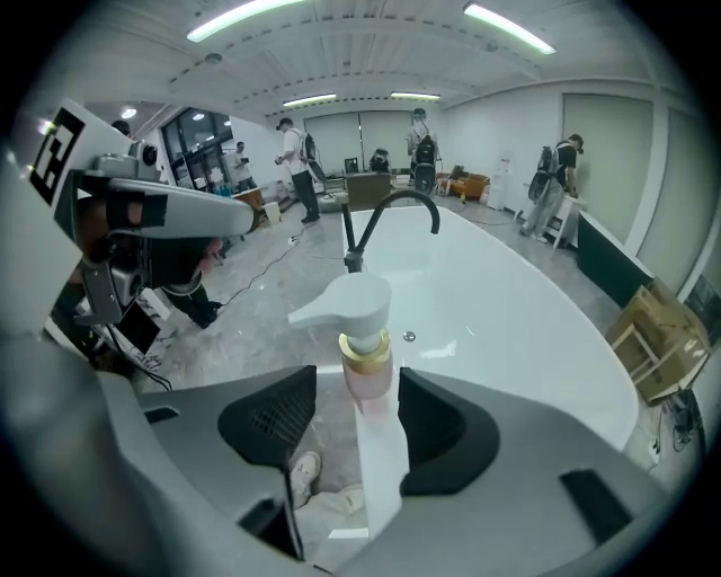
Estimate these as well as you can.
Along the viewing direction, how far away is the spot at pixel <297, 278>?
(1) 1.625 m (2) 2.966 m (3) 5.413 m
1
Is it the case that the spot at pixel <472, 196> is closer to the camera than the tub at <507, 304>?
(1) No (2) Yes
1
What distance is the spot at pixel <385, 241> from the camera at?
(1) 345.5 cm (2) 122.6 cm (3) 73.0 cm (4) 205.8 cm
2
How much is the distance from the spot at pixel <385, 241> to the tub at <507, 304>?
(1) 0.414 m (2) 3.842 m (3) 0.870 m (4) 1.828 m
3
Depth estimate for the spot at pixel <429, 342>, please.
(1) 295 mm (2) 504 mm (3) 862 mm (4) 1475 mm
3
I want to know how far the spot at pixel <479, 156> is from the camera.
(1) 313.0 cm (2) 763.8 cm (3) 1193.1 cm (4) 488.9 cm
1
